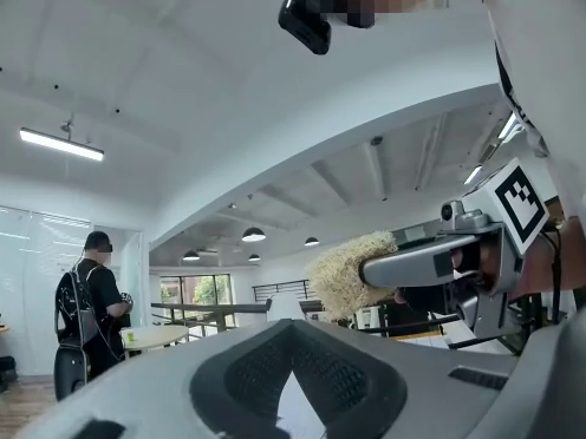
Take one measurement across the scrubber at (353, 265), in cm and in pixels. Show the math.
Real size ≈ 6.8 cm
Endpoints: (344, 243), (371, 305)
Size in pixels = √((371 − 344)² + (305 − 243)²) = 68 px
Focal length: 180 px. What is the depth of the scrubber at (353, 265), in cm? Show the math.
Distance from the camera = focal length × real size / size in pixels = 180 × 6.8 / 68 = 18.0 cm
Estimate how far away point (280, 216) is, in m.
6.819
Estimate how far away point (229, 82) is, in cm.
194.2
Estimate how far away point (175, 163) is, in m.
2.806
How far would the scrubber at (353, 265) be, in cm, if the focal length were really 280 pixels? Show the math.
Distance from the camera = focal length × real size / size in pixels = 280 × 6.8 / 68 = 28.0 cm
